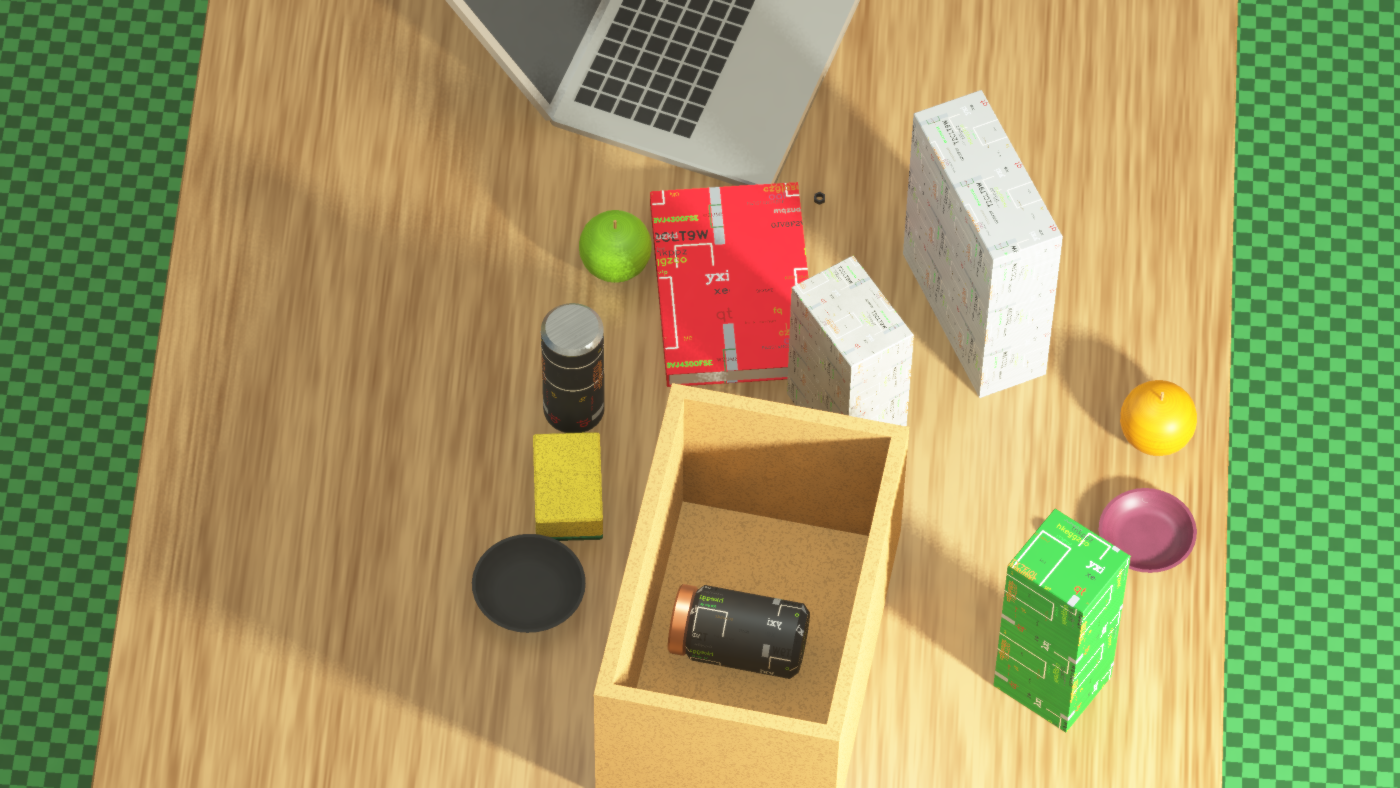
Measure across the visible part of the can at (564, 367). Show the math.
Physical size ≈ 5.2 cm
Edges: (542, 368), (603, 367)
Size in the image = √((603 - 542)² + (368 - 367)²) = 61 px
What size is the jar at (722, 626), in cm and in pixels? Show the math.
Physical size ≈ 11.4 cm
Edges: (671, 617), (805, 642)
Size in the image = √((805 - 671)² + (642 - 617)²) = 136 px
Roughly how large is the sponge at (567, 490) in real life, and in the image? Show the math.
Physical size ≈ 9.4 cm
Edges: (566, 433), (569, 540)
Size in the image = √((569 - 566)² + (540 - 433)²) = 107 px
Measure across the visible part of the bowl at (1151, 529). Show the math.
Physical size ≈ 7.9 cm
Edges: (1119, 495), (1181, 562)
Size in the image = √((1181 - 1119)² + (562 - 495)²) = 91 px
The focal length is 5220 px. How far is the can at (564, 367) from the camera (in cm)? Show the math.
Distance = focal length × physical size / size in the image = 5220 × 5.2 / 61 = 445.0 cm
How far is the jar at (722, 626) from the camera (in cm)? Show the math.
Distance = focal length × physical size / size in the image = 5220 × 11.4 / 136 = 437.6 cm
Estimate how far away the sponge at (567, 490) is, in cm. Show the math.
Distance = focal length × physical size / size in the image = 5220 × 9.4 / 107 = 458.6 cm
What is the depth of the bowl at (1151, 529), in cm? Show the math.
Distance = focal length × physical size / size in the image = 5220 × 7.9 / 91 = 453.2 cm
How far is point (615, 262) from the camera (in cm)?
453.6
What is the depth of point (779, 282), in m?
4.56
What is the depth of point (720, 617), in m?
4.33
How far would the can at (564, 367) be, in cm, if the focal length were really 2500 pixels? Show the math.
Distance = focal length × physical size / size in the image = 2500 × 5.2 / 61 = 213.1 cm
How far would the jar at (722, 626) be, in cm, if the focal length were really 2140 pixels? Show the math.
Distance = focal length × physical size / size in the image = 2140 × 11.4 / 136 = 179.4 cm
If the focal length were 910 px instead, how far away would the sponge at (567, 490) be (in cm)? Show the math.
Distance = focal length × physical size / size in the image = 910 × 9.4 / 107 = 79.9 cm
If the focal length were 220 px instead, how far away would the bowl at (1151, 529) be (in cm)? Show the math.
Distance = focal length × physical size / size in the image = 220 × 7.9 / 91 = 19.1 cm
